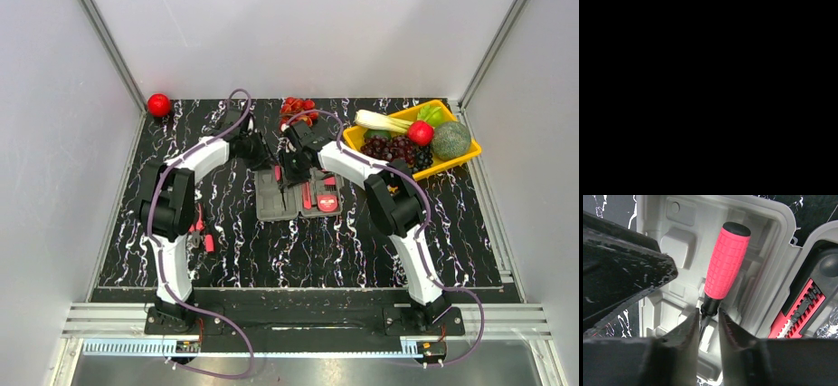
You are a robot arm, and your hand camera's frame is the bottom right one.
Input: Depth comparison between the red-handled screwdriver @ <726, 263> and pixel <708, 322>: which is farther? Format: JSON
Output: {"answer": "pixel <708, 322>"}
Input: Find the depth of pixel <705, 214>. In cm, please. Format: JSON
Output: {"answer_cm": 13}
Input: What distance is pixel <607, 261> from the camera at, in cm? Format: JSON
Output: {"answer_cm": 6}
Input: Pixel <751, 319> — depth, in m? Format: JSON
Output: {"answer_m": 0.13}
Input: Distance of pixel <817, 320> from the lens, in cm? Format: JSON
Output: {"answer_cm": 12}
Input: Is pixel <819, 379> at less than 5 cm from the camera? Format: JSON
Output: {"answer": true}
